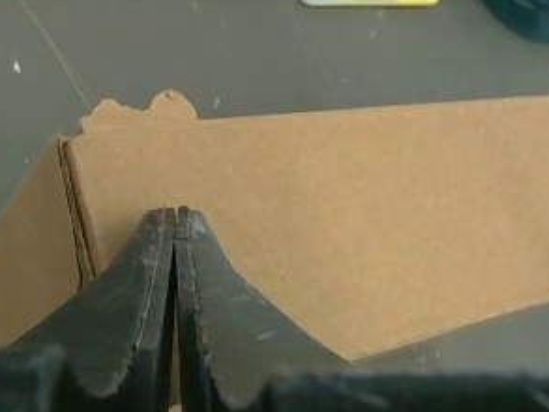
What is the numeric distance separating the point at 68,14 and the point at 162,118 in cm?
24.7

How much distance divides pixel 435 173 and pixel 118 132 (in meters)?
0.089

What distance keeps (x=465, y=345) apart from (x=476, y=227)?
9.97 inches

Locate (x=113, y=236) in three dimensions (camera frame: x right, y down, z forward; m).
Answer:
(-0.032, 0.006, 0.144)

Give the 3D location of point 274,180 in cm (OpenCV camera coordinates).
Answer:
(0.0, -0.6, 17.1)

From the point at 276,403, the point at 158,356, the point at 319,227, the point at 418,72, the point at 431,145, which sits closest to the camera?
the point at 276,403

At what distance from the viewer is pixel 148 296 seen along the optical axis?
0.324ft

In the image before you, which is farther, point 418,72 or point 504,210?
point 418,72

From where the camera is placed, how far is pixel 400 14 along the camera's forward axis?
1.706ft

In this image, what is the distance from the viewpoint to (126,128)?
157mm

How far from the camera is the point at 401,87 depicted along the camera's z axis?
0.492m

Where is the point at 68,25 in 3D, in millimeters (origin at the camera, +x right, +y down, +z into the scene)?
(-110, -97, 376)

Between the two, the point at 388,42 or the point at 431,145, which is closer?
the point at 431,145

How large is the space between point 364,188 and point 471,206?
0.112 ft

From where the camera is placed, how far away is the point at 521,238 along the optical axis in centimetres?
20.8

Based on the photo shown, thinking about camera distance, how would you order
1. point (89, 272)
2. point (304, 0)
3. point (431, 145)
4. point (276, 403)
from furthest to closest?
point (304, 0)
point (431, 145)
point (89, 272)
point (276, 403)

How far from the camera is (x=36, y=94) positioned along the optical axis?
1.155 ft

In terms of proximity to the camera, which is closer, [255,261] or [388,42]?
[255,261]

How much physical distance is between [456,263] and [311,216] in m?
0.042

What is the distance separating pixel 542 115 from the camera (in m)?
0.239

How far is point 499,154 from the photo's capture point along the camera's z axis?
219mm

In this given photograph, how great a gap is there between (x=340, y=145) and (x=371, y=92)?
0.297 m

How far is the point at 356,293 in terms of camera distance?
16.9 cm
